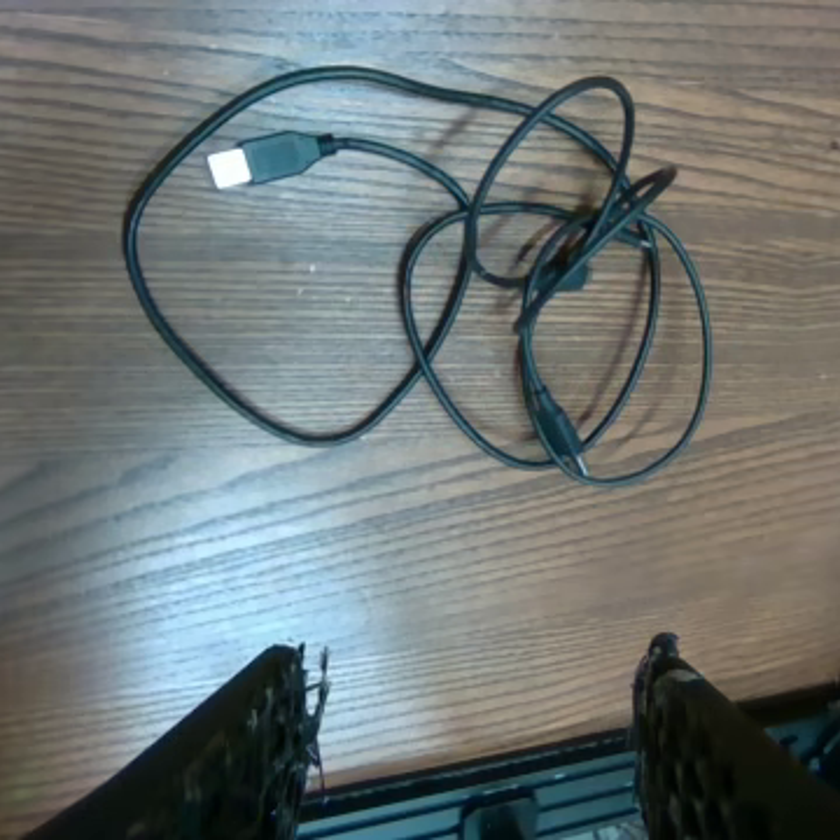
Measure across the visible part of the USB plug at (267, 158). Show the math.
Actual size ≈ 4.7 cm
Endpoints: (213, 172), (333, 142)
Size in pixels = √((333 − 213)² + (172 − 142)²) = 124 px
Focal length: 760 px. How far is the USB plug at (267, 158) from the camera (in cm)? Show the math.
Distance = focal length × actual size / size in pixels = 760 × 4.7 / 124 = 28.8 cm
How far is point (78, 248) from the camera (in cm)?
28.3
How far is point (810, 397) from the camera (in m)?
0.43
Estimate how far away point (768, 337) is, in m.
0.40
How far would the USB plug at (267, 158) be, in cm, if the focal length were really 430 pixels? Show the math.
Distance = focal length × actual size / size in pixels = 430 × 4.7 / 124 = 16.3 cm
